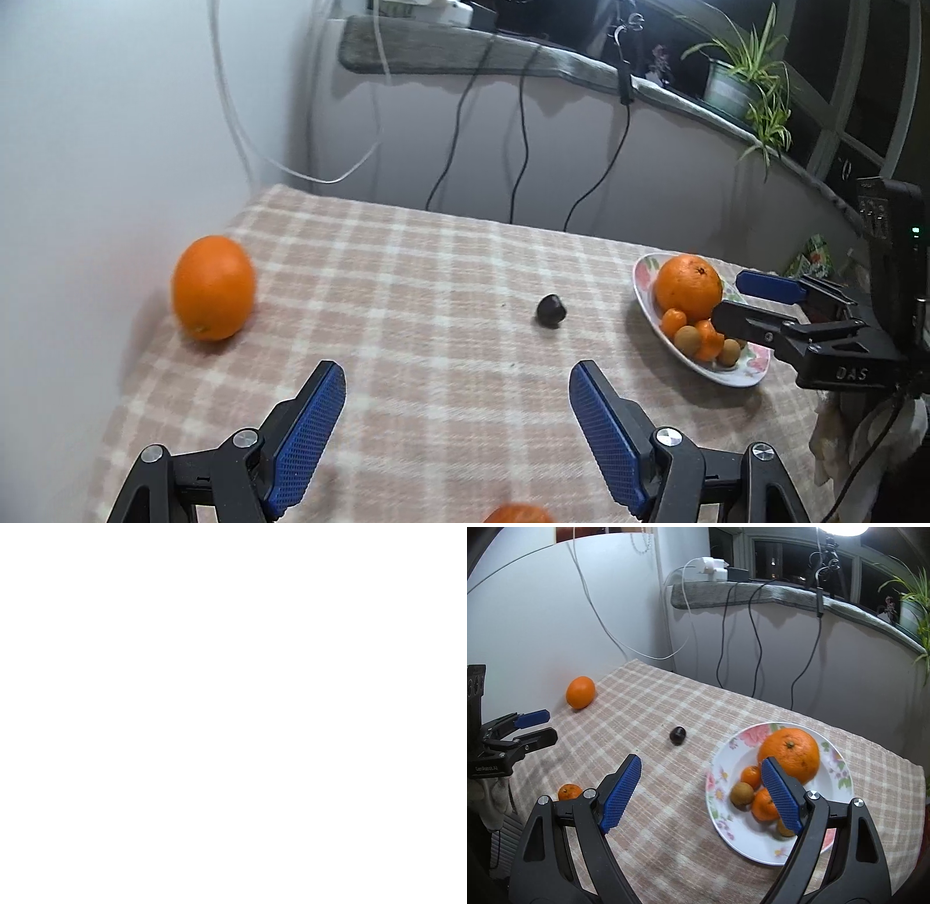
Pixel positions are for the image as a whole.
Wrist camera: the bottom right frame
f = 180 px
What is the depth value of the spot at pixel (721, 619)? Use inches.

Maybe 17 inches.

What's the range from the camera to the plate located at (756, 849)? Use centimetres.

I'd say 12 centimetres.

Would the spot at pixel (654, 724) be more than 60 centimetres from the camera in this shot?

nope

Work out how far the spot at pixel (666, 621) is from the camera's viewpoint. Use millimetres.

About 536 millimetres from the camera.

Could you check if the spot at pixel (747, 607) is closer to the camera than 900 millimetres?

yep

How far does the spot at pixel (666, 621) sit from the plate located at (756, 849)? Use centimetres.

Around 62 centimetres.

